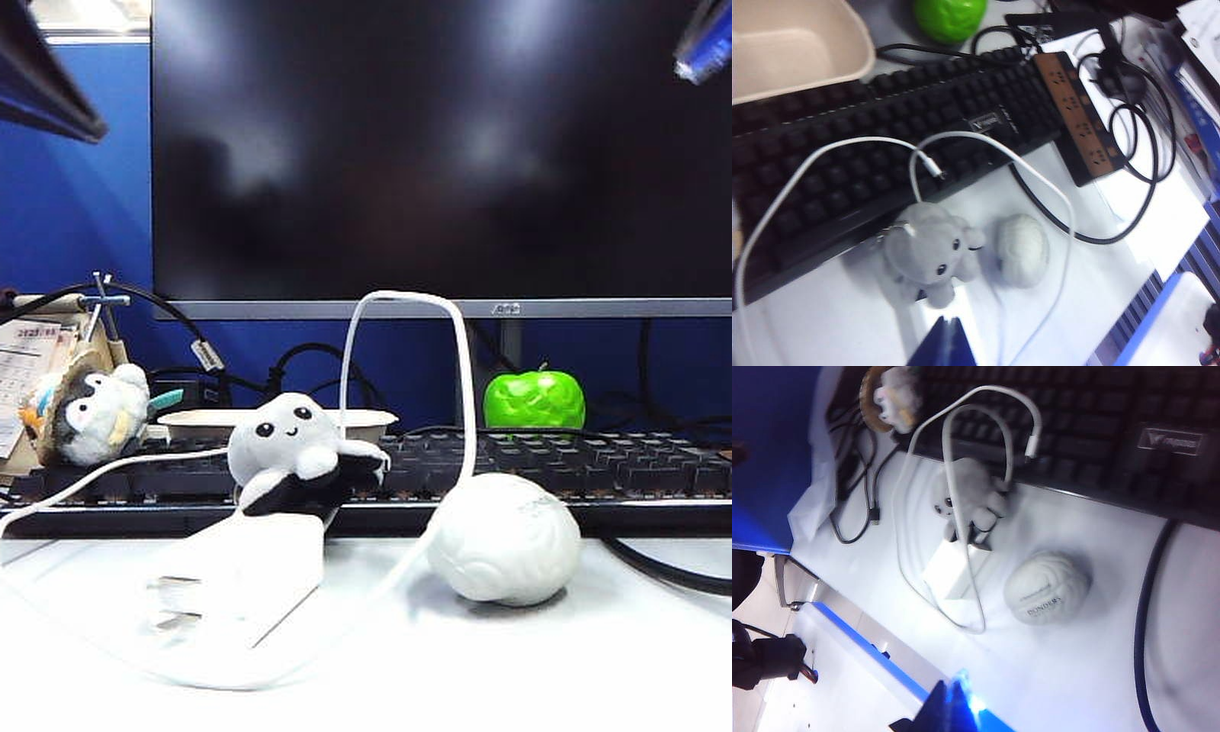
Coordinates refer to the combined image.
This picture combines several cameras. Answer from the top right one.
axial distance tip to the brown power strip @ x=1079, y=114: 15.9 inches
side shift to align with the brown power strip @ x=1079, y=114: right by 5.5 inches
